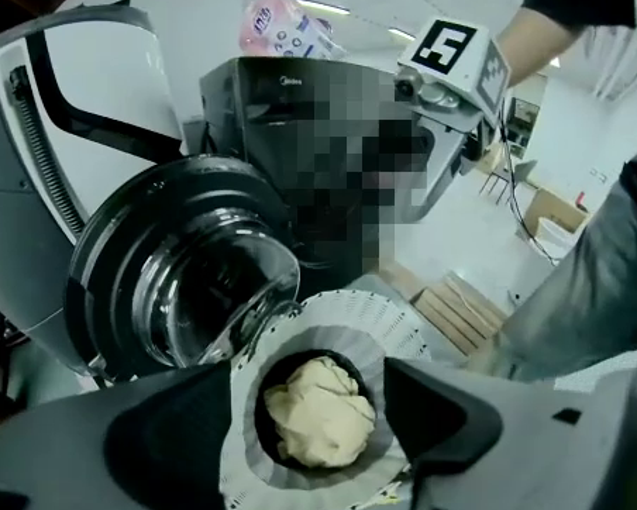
<question>Looking at this photo, what's the depth of the spot at x=217, y=216? Give it in mm. No need to be exact. Don't use digits.</question>
<answer>two hundred eighty-nine millimetres</answer>
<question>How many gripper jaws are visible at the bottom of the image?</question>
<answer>Two.</answer>
<question>depth check: the spot at x=126, y=358 beyond the spot at x=206, y=90? Return a boolean.</question>
<answer>false</answer>
<question>If I'm looking through this camera, how far away is the crumpled pale yellow cloth at x=320, y=414? Give it in mm. No need to be exact. Don't use digits.</question>
<answer>four hundred forty-four millimetres</answer>
<question>does the camera sit more than 200 millimetres from the spot at x=238, y=313
Return a boolean.</question>
<answer>true</answer>
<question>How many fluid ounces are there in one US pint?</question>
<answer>16 fluid ounces.</answer>
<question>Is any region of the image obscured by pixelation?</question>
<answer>Yes, near the upper centre.</answer>
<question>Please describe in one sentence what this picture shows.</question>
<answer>A gripper is positioned around a white perforated container holding something crumpled and pale yellow, beside an open appliance with a glass-like bowl and a dark box-shaped appliance, in a bright room.</answer>
